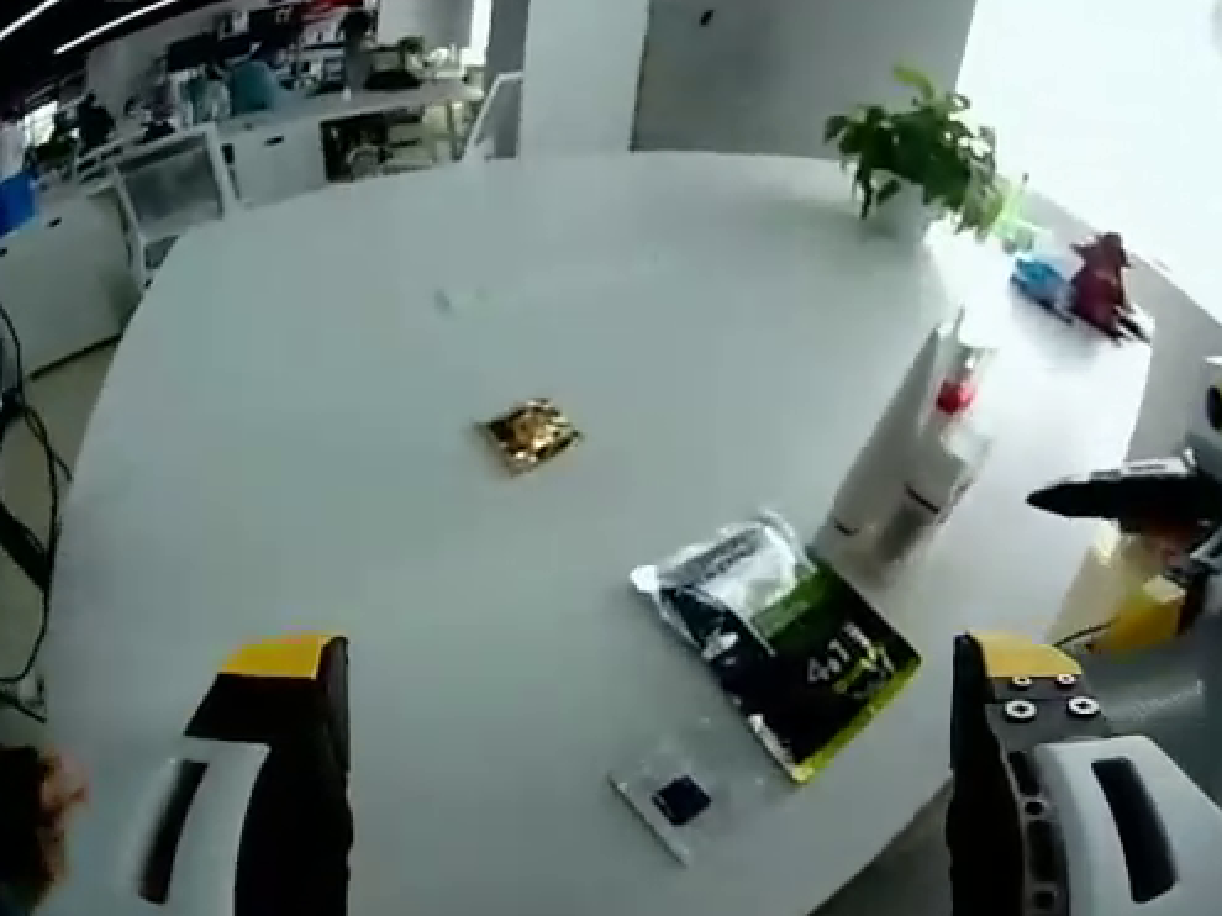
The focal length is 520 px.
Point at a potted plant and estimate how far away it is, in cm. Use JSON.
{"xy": [914, 161], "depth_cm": 81.4}
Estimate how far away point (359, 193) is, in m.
0.811
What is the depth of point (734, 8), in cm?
252.9
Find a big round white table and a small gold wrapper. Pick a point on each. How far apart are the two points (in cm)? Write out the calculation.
Big round white table: pixel (341, 458), depth ≈ 34.8 cm
Small gold wrapper: pixel (527, 430), depth ≈ 39.3 cm
Gap in the image plane ≈ 14.2 cm
Depth gap = 39.3 − 34.8 = 4.5 cm
Distance = √(gap in the image plane² + depth gap²) = √(14.2² + 4.5²) = 14.9 cm
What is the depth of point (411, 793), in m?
0.186
